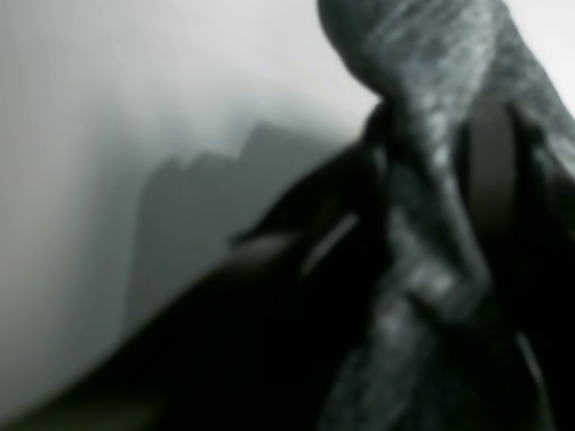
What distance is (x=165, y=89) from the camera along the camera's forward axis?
0.19 meters

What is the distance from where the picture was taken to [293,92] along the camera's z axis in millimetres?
196

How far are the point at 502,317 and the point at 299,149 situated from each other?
0.366 feet

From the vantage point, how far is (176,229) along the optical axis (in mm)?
186

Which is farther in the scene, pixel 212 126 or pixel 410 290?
pixel 212 126

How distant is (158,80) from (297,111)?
0.148ft

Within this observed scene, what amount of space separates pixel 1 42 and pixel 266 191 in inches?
3.63

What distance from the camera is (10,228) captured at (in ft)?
0.60

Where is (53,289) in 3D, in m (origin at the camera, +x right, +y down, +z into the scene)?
(-0.063, 0.020, 0.181)

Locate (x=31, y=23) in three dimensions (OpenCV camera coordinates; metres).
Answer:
(-0.078, -0.062, 0.197)

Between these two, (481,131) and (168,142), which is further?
(168,142)

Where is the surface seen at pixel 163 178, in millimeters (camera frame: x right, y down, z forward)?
(-37, -12, 188)

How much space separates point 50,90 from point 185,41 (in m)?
0.04

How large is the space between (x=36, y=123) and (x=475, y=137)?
0.471 ft

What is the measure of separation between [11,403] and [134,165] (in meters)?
0.07

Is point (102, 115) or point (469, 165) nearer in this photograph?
point (469, 165)

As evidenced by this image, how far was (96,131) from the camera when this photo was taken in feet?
0.62

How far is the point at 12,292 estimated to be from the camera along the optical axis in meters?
0.18

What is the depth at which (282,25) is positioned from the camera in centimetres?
20.0

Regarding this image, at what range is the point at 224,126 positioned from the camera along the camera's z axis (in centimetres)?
19.2

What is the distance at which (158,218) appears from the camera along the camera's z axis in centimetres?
18.6
